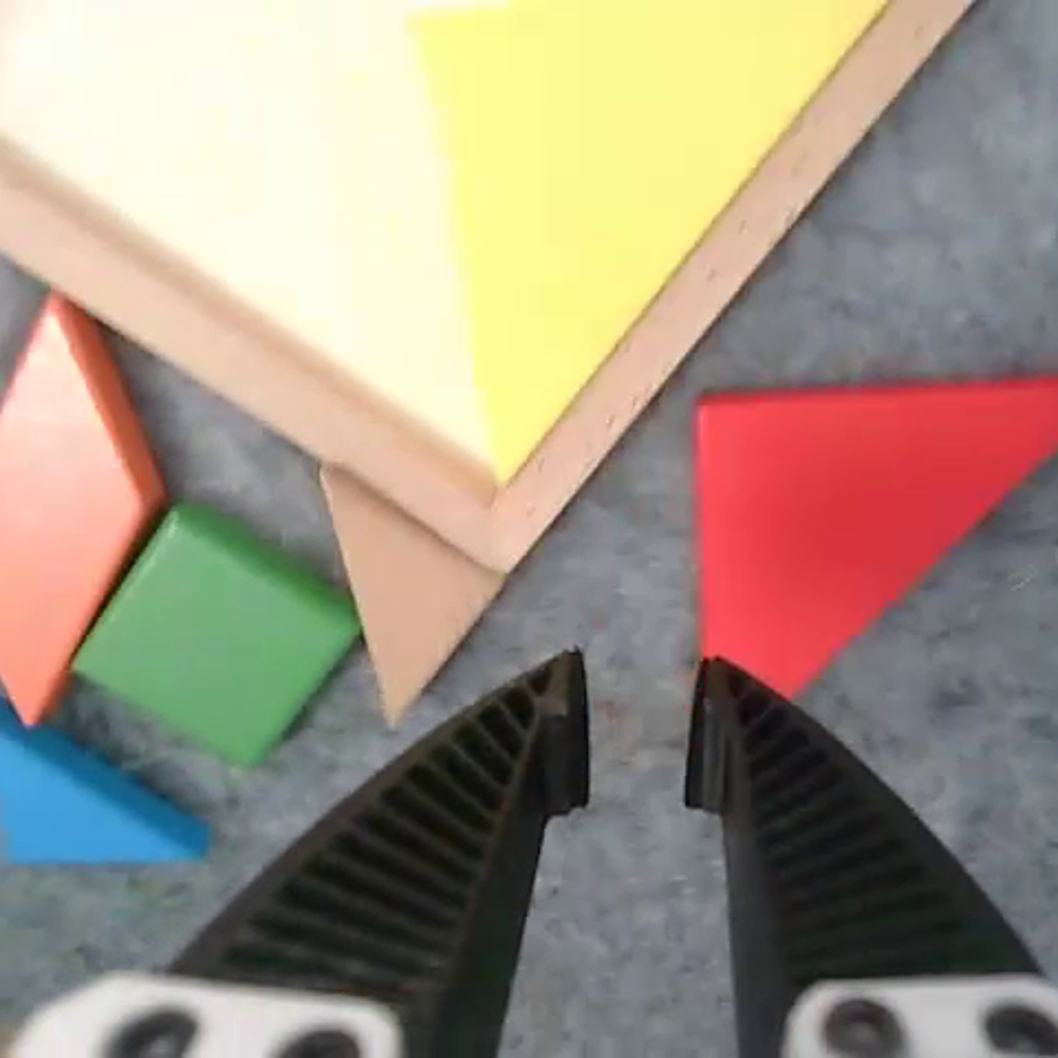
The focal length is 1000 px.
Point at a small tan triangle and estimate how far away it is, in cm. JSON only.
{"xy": [397, 607], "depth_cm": 16.8}
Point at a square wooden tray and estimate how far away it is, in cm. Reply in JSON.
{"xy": [673, 309], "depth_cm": 15.3}
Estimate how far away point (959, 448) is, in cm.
16.4
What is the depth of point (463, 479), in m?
0.162
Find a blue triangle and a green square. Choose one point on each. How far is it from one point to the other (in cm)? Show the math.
Blue triangle: at (54, 794), depth ≈ 17.7 cm
Green square: at (217, 631), depth ≈ 16.8 cm
Difference in the image plane ≈ 4.4 cm
Depth difference = 17.7 − 16.8 = 0.9 cm
Total distance = √(difference in the image plane² + depth difference²) = √(4.4² + 0.9²) = 4.5 cm
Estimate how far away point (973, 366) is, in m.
0.166
